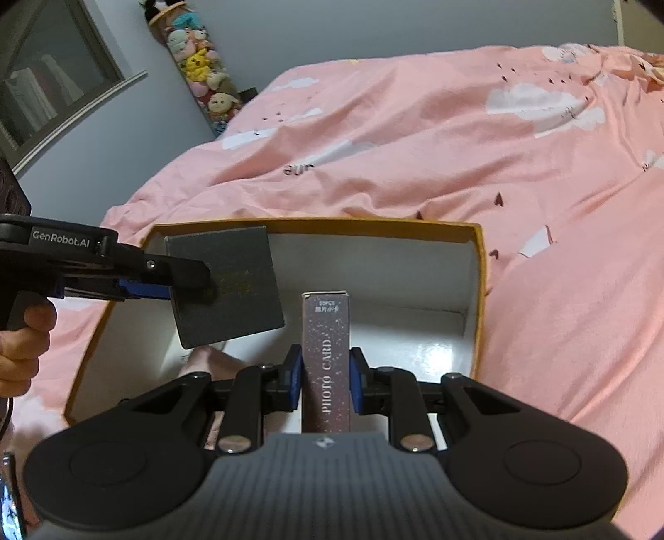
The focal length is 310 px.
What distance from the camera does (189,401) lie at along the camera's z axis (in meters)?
0.07

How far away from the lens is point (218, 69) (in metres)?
1.54

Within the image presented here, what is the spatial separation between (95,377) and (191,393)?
9.45 inches

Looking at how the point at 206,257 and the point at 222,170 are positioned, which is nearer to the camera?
the point at 206,257

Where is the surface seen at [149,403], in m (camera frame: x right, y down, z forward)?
(-0.047, 0.033, 0.068)

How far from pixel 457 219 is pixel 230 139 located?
1.644 ft

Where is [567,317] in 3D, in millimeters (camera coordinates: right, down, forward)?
(145, 22, 146)

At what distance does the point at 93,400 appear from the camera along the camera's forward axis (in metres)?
0.22

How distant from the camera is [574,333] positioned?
13.5 centimetres

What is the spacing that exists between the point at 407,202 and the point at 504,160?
0.456 ft

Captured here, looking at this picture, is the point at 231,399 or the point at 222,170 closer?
the point at 231,399

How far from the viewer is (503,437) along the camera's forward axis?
5.2cm

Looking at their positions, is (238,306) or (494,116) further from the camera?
(494,116)

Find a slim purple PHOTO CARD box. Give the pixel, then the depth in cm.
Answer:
(326, 353), 13.2 cm

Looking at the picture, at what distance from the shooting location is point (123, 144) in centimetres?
126.3

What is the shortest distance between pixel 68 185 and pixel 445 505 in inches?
63.43

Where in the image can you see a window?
(46,83)

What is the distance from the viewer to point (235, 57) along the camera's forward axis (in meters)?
1.55

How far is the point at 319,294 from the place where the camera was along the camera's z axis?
0.14 m
